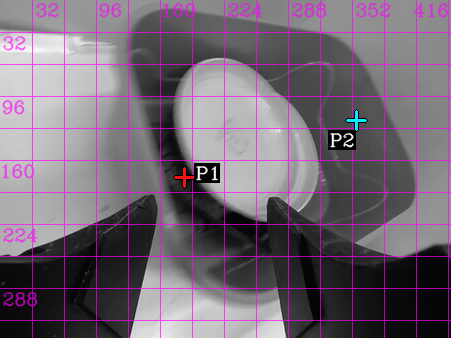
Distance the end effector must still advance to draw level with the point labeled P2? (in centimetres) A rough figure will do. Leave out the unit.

26

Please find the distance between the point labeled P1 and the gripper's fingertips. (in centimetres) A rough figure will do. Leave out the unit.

14

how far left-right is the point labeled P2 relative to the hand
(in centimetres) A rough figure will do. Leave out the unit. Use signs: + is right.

+22

